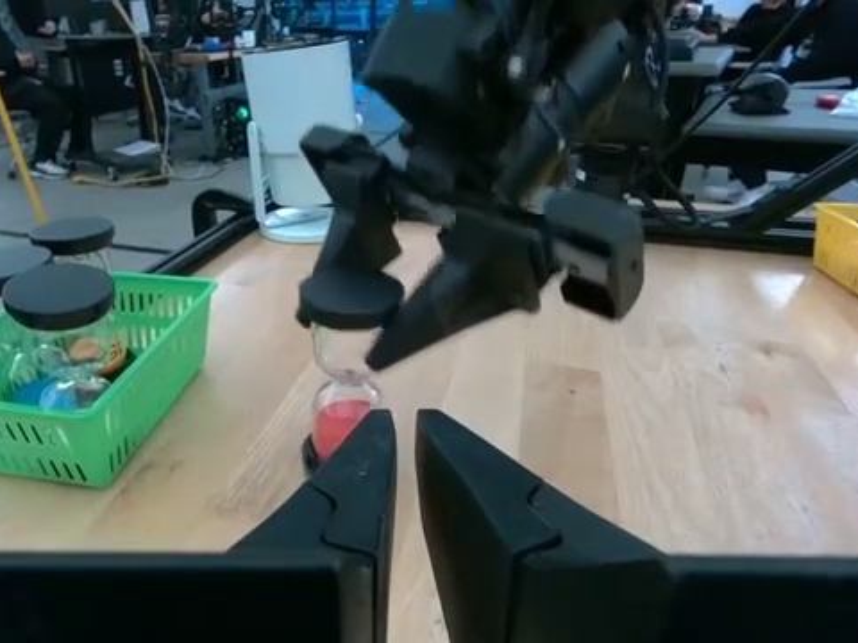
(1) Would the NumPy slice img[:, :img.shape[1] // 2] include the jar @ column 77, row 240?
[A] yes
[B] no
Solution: A
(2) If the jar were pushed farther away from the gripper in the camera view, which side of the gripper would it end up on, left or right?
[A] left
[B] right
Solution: A
